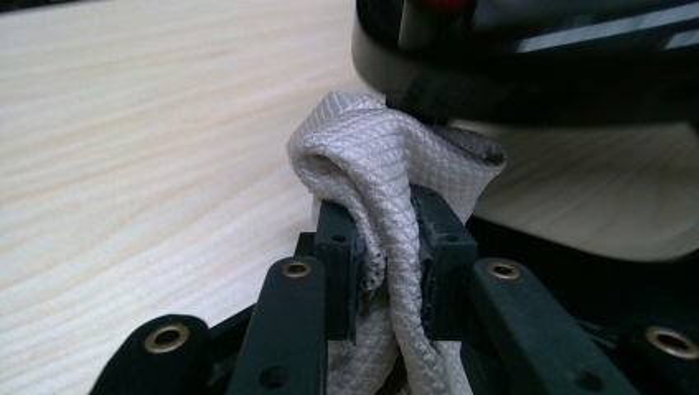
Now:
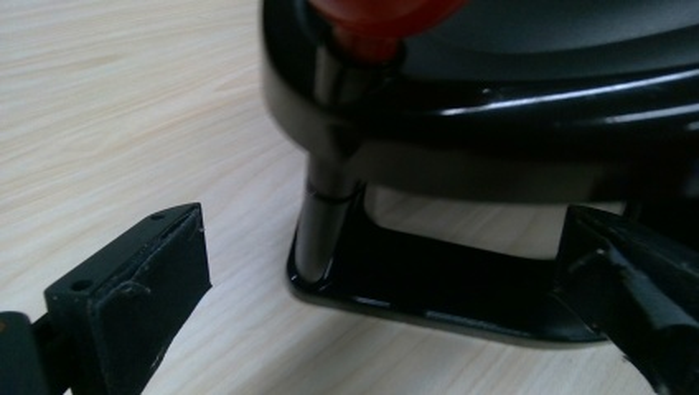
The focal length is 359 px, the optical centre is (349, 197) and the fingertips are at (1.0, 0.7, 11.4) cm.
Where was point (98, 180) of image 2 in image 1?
[206, 145]
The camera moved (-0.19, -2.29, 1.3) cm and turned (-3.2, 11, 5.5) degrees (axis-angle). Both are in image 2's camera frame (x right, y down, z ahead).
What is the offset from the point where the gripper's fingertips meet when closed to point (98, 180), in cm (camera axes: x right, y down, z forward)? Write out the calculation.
In image 1: (206, 145)
Lens distortion: small
With the camera's turn undone = (206, 145) rotated by (3.2, -11, -5.5) degrees = (110, 137)
Disparity in y = 137 - 180 = -43 px
Pixels from centre = 137 - 197 = -60 px
Depth = (focal length × move down - pixels from centre × move ahead) / disparity = (359 × (-2.29) - (-60) × 1.3) / (-43) = (-822.11 - (-78)) / (-43) = -744.11 / (-43) = 17.3 cm
Right of the camera = (x - centre x) × depth / focal length = (98 - 349) × 17.3 / 359 = -12.1 cm
Down from the camera = (y - centre y) × depth / focal length = (180 - 197) × 17.3 / 359 = -0.8 cm
From the fingertips = (right, down, depth) - fingertips = (-12.1, -0.8, 17.3) - (1.0, 0.7, 11.4) = (-13.1, -1.5, 5.9) cm
If I closed now, would that point be between the fingertips? no
